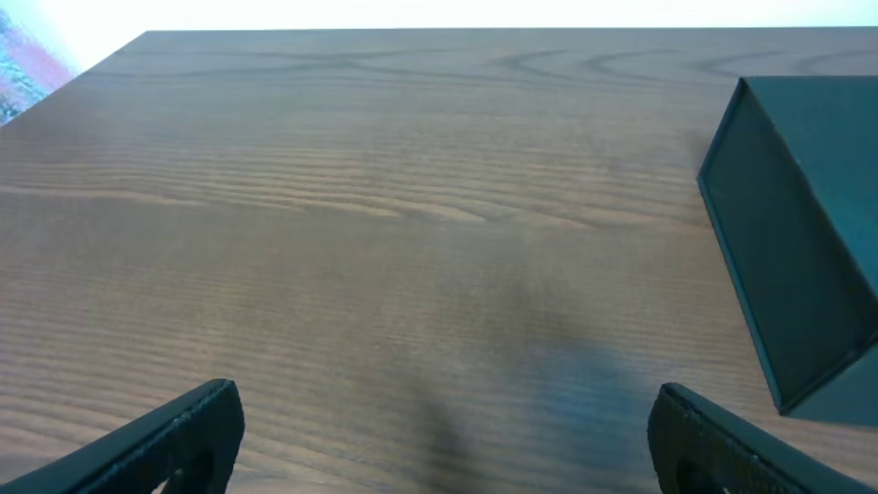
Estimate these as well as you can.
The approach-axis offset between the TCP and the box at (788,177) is 14.8cm.
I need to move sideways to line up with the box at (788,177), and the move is 17.7cm right.
